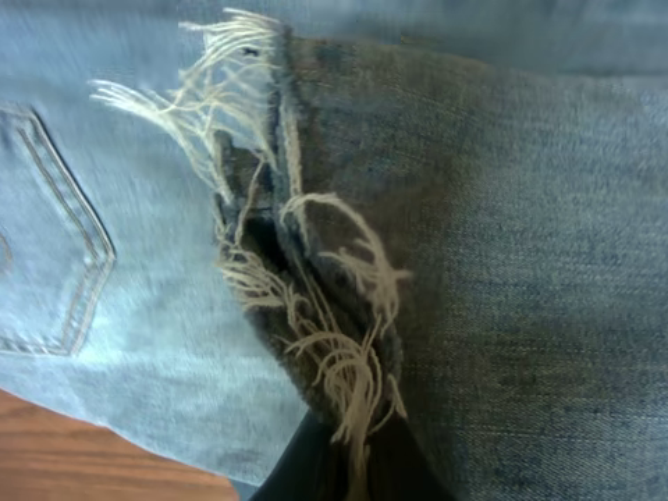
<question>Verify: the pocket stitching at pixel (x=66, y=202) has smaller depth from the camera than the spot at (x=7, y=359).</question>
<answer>yes</answer>
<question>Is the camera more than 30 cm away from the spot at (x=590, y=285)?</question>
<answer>no</answer>
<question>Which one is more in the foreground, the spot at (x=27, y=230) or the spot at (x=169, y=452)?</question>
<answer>the spot at (x=27, y=230)</answer>
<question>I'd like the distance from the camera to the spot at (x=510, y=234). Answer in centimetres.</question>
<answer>14.0 cm</answer>
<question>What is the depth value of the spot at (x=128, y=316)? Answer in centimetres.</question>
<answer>19.2 cm</answer>
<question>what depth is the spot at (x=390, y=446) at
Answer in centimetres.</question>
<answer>6.7 cm</answer>
